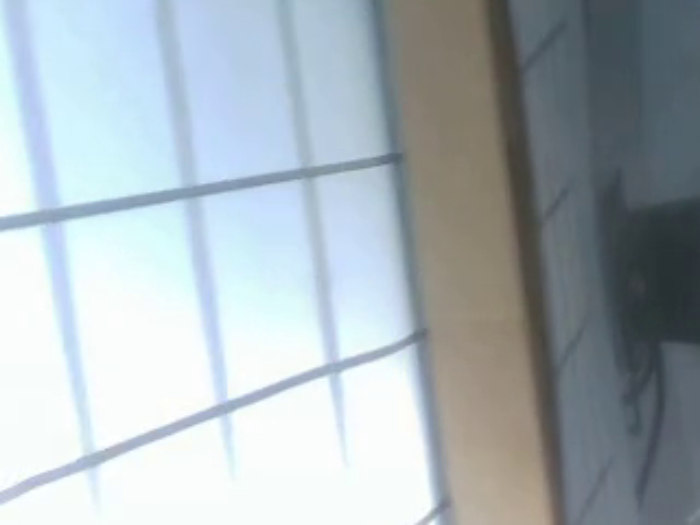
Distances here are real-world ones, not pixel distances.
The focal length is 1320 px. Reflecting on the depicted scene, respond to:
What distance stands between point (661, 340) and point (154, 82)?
0.137 metres

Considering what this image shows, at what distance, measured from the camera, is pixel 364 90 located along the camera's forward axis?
34.5 cm

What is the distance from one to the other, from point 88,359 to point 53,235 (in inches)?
1.01

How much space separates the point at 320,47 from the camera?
33.1 centimetres

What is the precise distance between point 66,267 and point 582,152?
5.18 inches

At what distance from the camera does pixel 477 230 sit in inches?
13.29

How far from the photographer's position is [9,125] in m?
0.251

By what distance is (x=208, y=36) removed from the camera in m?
0.298

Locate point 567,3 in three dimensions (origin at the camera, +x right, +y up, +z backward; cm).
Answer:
(5.3, 6.3, -31.8)

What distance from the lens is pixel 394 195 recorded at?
1.164 feet

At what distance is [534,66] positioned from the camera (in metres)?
0.324

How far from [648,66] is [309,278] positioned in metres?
0.096

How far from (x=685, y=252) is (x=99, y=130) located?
0.142 meters

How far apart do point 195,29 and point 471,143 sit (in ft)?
0.259

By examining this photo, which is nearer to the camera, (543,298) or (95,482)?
(95,482)

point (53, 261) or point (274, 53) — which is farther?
point (274, 53)

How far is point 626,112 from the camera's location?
0.317 m

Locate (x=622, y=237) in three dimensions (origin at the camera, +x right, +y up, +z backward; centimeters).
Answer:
(6.7, 0.6, -32.3)

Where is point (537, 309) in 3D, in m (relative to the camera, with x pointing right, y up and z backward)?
(0.048, -0.012, -0.334)

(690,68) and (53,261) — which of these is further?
(690,68)

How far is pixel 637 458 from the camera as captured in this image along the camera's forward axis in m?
0.329
